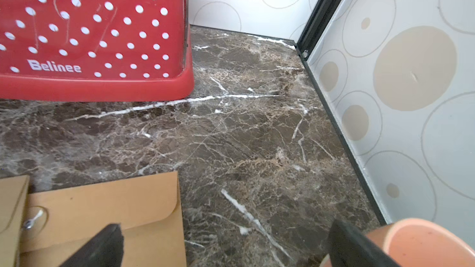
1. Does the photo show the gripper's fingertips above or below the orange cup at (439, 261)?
above
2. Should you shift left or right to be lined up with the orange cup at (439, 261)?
right
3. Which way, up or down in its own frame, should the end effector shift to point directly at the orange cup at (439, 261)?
down
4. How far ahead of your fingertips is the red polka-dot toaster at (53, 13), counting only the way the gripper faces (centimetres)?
13 centimetres
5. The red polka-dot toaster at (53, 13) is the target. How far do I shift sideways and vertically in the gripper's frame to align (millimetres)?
146 millimetres to the left, 76 millimetres up
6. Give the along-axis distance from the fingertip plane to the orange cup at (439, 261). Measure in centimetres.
2 centimetres
